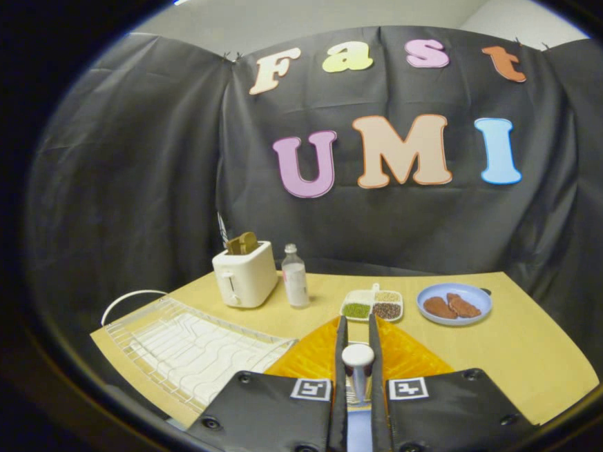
Q1. Which one is farther, camera-wise: the spot near x=357, y=360 or the white divided tray near x=372, y=305?
A1. white divided tray

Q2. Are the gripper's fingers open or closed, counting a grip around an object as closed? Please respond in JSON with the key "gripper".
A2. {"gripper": "closed"}

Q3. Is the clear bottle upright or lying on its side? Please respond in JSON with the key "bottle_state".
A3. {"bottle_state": "upright"}

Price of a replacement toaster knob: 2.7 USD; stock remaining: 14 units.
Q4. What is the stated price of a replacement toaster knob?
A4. The stated price of a replacement toaster knob is 2.7 USD.

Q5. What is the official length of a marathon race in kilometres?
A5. 42.195 kilometres.

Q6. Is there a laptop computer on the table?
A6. No, there is not.

Q7. how far away is the cream toaster near x=245, y=274 from the camera in this shot
Answer in centimeters. Roughly is fine.
A7. 59

